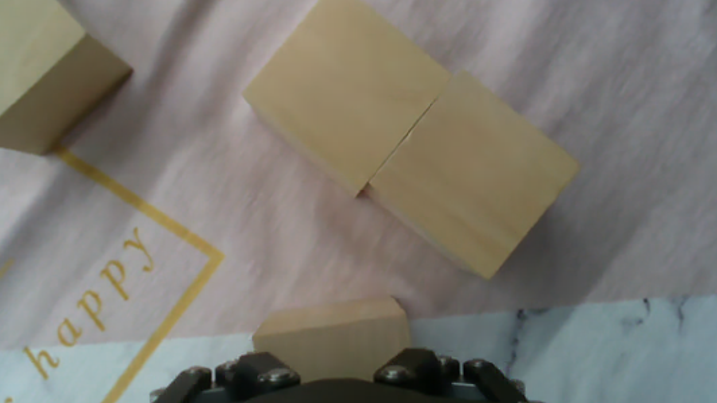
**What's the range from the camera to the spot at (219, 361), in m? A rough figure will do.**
around 0.29 m

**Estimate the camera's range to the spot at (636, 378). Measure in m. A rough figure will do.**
around 0.30 m

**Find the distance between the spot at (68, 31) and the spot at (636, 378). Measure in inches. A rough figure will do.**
around 12 in

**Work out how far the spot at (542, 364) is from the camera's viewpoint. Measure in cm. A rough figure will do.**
around 29 cm

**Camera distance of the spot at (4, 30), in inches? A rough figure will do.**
around 9 in

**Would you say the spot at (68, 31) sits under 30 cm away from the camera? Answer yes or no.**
yes

